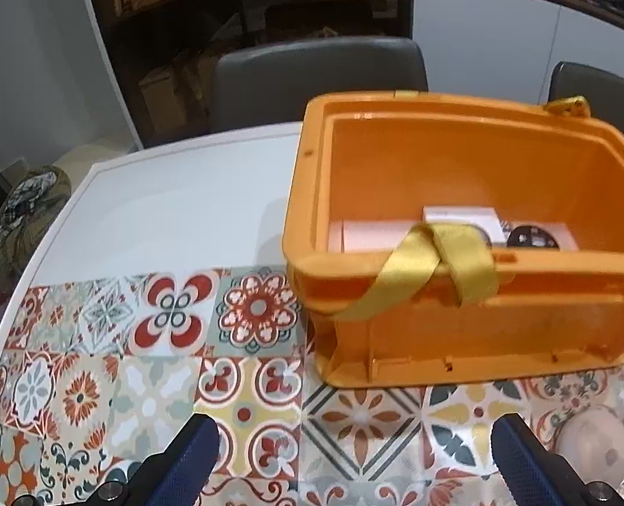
Input: Need the farther of point 534,148 and point 530,87 from the camera.
(1) point 530,87 (2) point 534,148
Output: 1
Input: what depth is point 162,291 at
(1) 0.35 meters (2) 0.22 meters (3) 0.56 meters
Output: 1
Input: How far does point 530,87 sit from point 406,436?
(1) 2.00 meters (2) 8.15 meters (3) 0.99 meters (4) 4.04 meters
Output: 3
